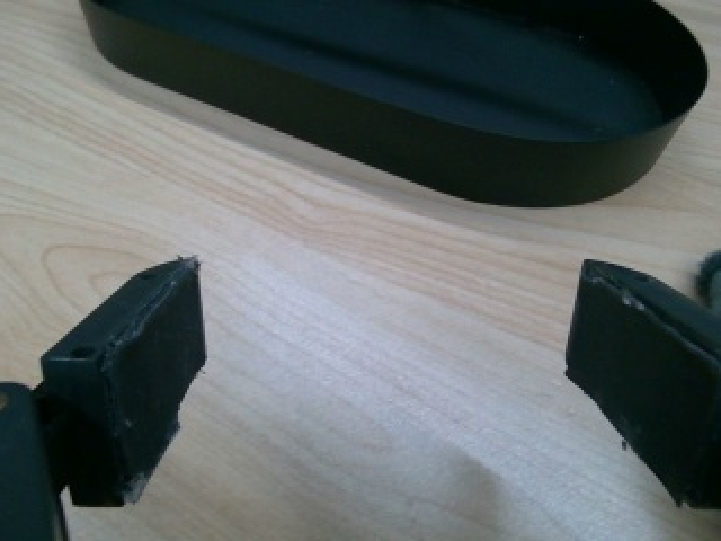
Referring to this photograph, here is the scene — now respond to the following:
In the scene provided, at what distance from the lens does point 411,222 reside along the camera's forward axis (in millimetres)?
172

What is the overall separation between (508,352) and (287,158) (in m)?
0.109

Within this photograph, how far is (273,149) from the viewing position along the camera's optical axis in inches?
7.63

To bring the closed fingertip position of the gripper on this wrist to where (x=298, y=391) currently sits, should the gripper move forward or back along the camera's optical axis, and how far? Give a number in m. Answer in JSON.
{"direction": "forward", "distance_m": 0.018}

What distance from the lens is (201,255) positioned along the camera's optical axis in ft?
0.518

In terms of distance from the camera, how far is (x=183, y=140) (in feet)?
0.638

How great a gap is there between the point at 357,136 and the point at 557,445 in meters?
0.122

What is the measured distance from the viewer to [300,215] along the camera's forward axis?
0.172m

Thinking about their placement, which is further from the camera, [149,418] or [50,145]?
[50,145]

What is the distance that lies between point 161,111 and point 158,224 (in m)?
0.068

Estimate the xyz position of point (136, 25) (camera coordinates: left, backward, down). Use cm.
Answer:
(9.3, -20.0, -10.2)

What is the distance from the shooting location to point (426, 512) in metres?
0.113

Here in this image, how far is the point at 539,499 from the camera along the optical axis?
0.117m

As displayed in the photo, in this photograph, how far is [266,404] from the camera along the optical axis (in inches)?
5.03

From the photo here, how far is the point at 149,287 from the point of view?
0.081 meters

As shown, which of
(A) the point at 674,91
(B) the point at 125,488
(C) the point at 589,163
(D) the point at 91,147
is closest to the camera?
(B) the point at 125,488

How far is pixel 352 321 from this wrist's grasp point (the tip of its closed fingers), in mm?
35

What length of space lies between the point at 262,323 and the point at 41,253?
0.078m

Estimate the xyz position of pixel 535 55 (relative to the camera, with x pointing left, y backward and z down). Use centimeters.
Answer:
(-8.7, -24.5, -10.7)

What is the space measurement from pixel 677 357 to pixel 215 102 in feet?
0.636

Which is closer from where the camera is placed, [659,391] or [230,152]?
[659,391]

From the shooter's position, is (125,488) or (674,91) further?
(674,91)

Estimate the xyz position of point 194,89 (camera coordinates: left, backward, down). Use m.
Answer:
(0.071, -0.208, -0.078)

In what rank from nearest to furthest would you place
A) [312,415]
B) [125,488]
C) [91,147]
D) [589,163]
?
1. [125,488]
2. [312,415]
3. [589,163]
4. [91,147]

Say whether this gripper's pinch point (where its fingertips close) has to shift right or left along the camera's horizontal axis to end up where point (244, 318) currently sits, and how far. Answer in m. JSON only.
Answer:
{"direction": "left", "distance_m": 0.040}

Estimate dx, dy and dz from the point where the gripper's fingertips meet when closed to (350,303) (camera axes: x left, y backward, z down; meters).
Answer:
(0.009, -0.037, 0.004)

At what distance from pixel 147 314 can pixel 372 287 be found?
3.43 inches
